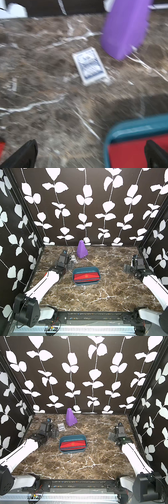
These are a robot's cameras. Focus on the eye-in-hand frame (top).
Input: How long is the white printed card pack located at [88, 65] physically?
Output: 99 mm.
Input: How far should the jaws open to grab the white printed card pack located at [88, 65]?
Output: 70 mm.
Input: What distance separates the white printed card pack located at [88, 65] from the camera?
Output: 310 mm.
